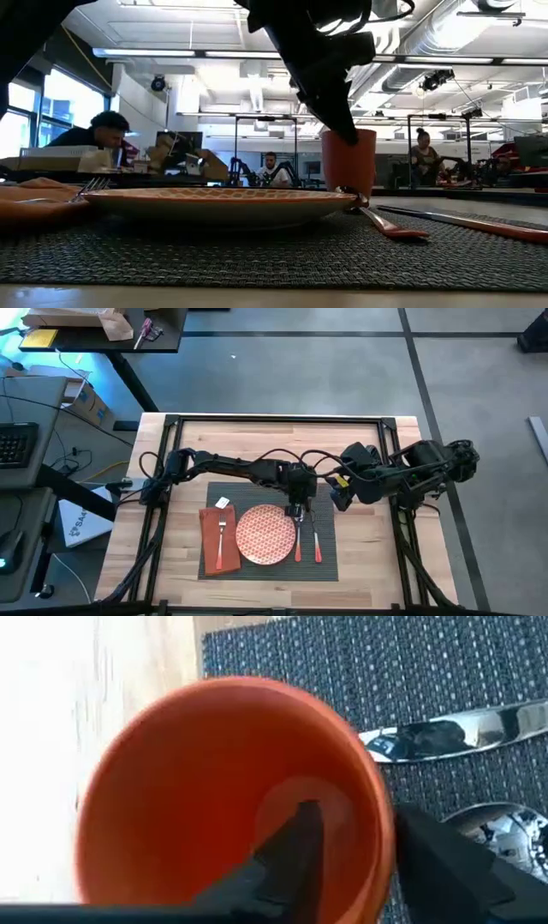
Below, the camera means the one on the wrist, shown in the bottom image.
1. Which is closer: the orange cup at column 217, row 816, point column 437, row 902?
point column 437, row 902
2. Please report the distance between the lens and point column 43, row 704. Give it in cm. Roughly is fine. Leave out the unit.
25
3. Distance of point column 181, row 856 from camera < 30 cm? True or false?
True
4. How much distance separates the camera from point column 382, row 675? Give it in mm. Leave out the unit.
196
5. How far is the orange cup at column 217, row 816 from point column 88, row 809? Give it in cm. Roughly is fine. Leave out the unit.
4
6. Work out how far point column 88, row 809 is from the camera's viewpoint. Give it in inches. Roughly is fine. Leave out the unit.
4
